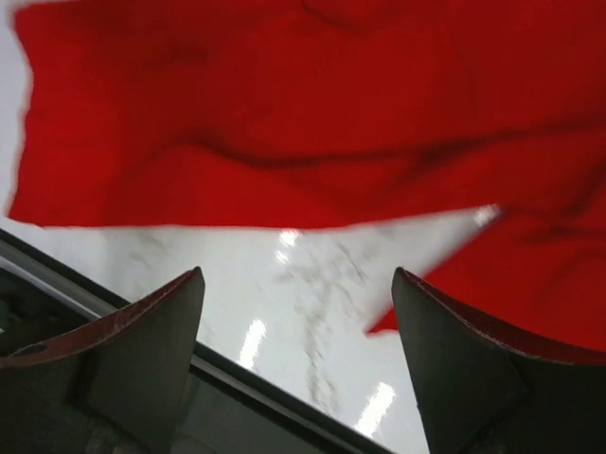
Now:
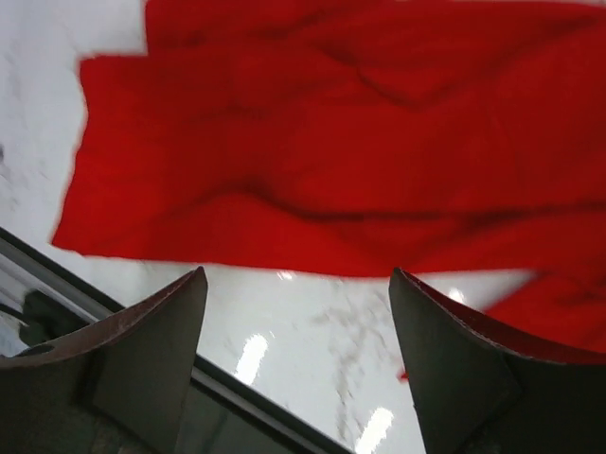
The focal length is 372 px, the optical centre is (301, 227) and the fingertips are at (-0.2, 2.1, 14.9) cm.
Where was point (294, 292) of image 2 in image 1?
[255, 249]
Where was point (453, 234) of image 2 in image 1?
[410, 172]
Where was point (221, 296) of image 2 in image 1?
[182, 260]
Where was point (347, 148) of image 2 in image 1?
[297, 86]
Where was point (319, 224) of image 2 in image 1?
[273, 171]
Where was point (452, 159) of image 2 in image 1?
[404, 88]
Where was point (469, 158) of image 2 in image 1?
[422, 85]
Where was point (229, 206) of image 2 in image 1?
[181, 161]
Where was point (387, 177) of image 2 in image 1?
[340, 115]
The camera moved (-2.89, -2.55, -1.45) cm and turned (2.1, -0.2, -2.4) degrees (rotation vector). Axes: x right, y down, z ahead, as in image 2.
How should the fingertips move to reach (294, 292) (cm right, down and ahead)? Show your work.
Same point in image 1: (255, 249)
Lens distortion: small
With the camera's turn undone = (255, 249) rotated by (-2.1, 0.2, 2.4) degrees = (255, 261)
Shift in x = 255 - 294 = -39 px
Pixels from centre = 255 - 301 = -46 px
Depth = (focal length × move right - pixels from centre × move ahead) / shift = (372 × (-2.89) - (-46) × (-1.45)) / (-39) = (-1075.08 - 66.7) / (-39) = -1141.78 / (-39) = 29.3 cm
Right of the camera = (x - centre x) × depth / focal length = (294 - 301) × 29.3 / 372 = -0.6 cm
Down from the camera = (y - centre y) × depth / focal length = (292 - 227) × 29.3 / 372 = 5.1 cm
Offset = (right, down, depth) - fingertips = (-0.6, 5.1, 29.3) - (-0.2, 2.1, 14.9) = (-0.4, 3.0, 14.4) cm
Between the fingers? no
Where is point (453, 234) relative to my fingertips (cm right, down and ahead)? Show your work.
Same point in image 1: (410, 172)
Lens distortion: small
With the camera's turn undone = (410, 172) rotated by (-2.1, 0.2, 2.4) degrees = (413, 190)
Shift in y = 190 - 234 = -44 px
Pixels from centre = 190 - 227 = -37 px
Depth = (focal length × move down - pixels from centre × move ahead) / shift = (372 × (-2.55) - (-37) × (-1.45)) / (-44) = (-948.6 - 53.65) / (-44) = -1002.25 / (-44) = 22.8 cm
Right of the camera = (x - centre x) × depth / focal length = (453 - 301) × 22.8 / 372 = 9.3 cm
Down from the camera = (y - centre y) × depth / focal length = (234 - 227) × 22.8 / 372 = 0.4 cm
Offset = (right, down, depth) - fingertips = (9.3, 0.4, 22.8) - (-0.2, 2.1, 14.9) = (9.5, -1.7, 7.9) cm
Between the fingers? no
